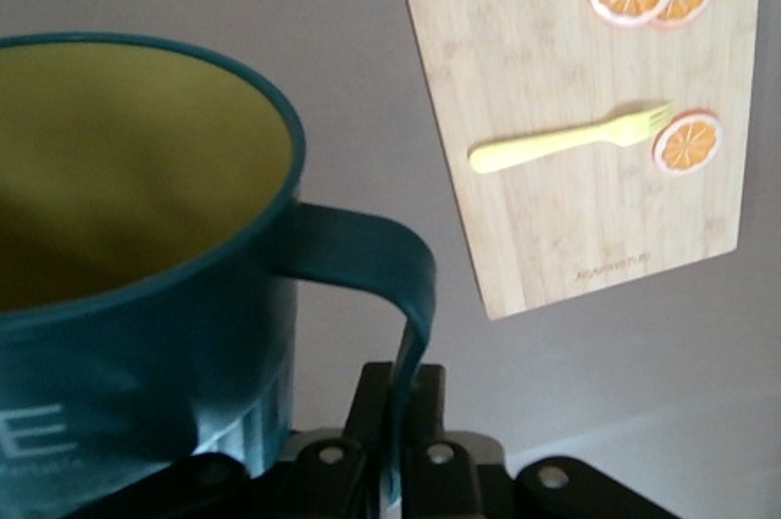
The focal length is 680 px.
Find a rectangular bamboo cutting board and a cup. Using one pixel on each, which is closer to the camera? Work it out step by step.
Rectangular bamboo cutting board: pixel (522, 60), depth ≈ 46.8 cm
Cup: pixel (97, 235), depth ≈ 15.7 cm
Comparison: 15.7 < 46.8
Closer to the camera: cup
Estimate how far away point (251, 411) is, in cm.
12.0
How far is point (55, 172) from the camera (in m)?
0.146
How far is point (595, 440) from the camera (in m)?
0.808
